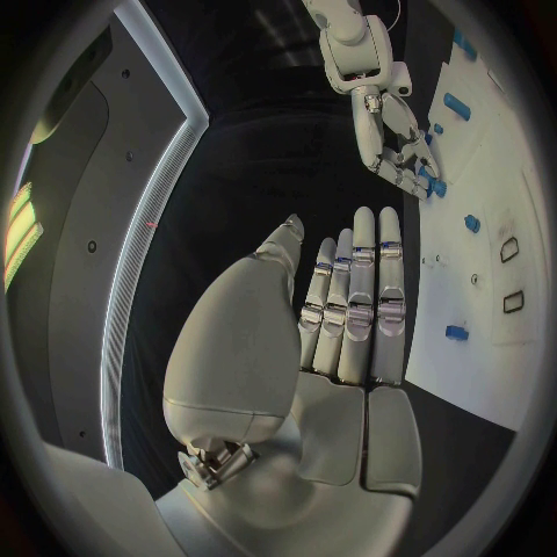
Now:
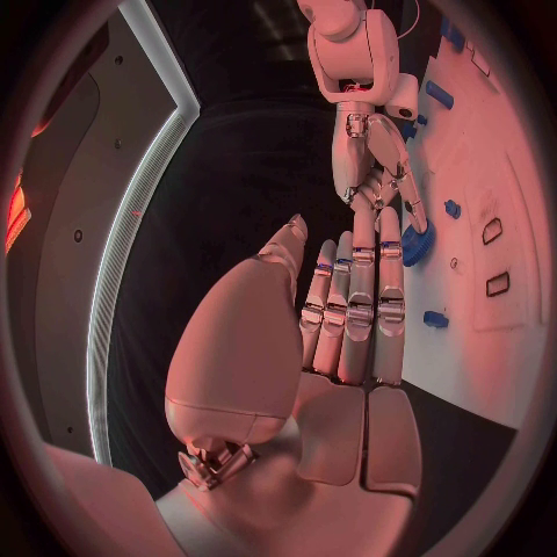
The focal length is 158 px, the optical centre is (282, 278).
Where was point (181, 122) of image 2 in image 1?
[191, 133]
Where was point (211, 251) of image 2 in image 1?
[226, 261]
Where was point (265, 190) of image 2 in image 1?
[277, 199]
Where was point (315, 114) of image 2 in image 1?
[324, 118]
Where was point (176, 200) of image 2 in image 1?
[189, 210]
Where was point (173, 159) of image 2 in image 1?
[184, 170]
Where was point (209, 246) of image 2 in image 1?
[223, 256]
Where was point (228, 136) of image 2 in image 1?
[237, 145]
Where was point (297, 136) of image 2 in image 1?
[307, 142]
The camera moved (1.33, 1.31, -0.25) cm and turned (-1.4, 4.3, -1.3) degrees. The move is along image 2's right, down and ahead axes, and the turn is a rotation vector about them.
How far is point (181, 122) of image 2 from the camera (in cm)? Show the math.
Match in image 1: (191, 133)
Lens distortion: too large to triangulate
Estimated depth ≈ 91.7 cm
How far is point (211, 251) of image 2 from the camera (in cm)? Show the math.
Match in image 1: (226, 261)
Lens distortion: small
Without the rotation = (226, 261) rotated by (1.4, -4.3, 1.3) degrees = (213, 255)
Shift in y = 255 − 251 = 4 px, too small to triangulate
Estimated depth ≈ 64.1 cm
